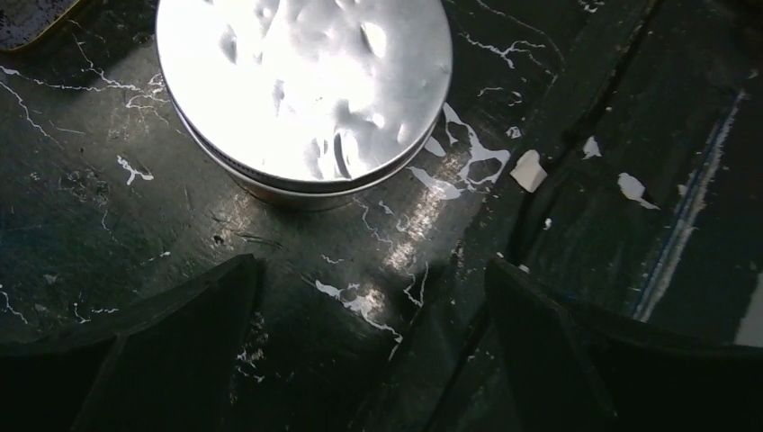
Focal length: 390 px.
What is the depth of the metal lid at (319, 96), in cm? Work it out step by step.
True size ≈ 7.3 cm
Endpoints: (172, 96), (444, 96)
Apparent size = 444 - 172 = 272 px
Depth = focal length * true size / apparent size = 390 * 7.3 / 272 = 10.5 cm
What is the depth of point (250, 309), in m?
0.144
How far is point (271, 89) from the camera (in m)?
0.104
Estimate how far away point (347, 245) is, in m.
0.168
